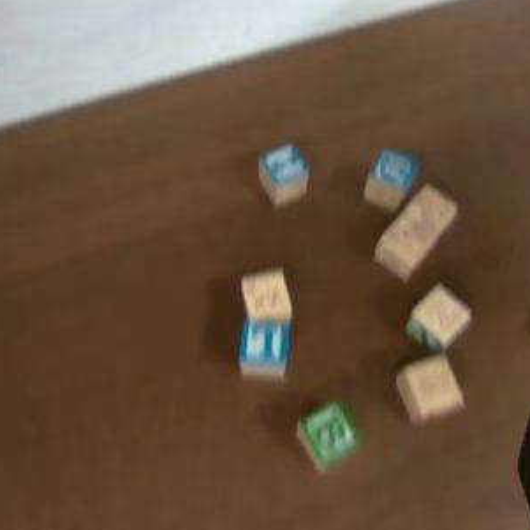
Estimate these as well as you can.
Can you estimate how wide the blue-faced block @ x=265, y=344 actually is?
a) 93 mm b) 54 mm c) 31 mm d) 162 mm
c
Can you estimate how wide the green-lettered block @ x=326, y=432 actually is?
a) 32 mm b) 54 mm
a
